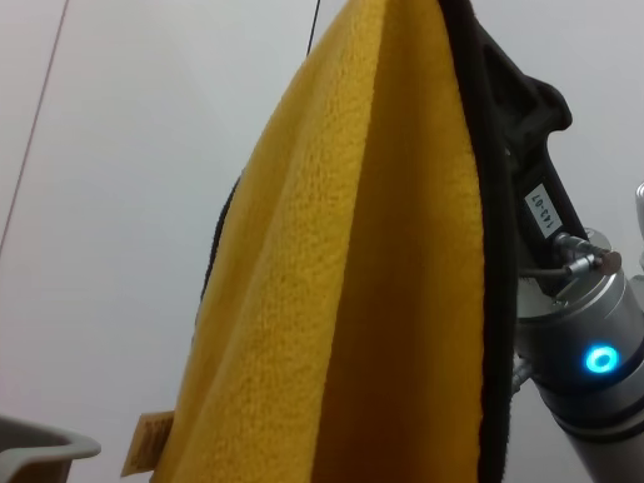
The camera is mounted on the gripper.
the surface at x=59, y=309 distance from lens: 23 inches
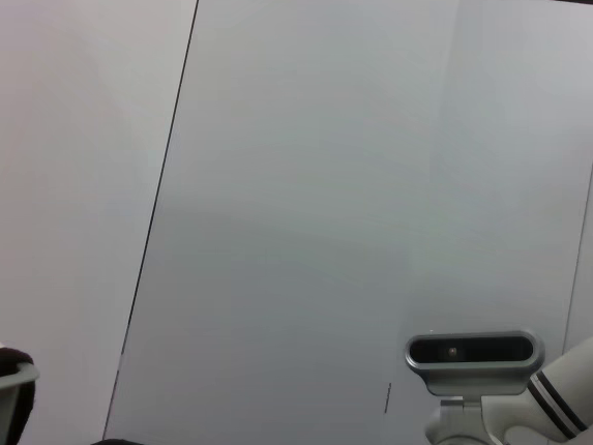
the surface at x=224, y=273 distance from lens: 35 inches
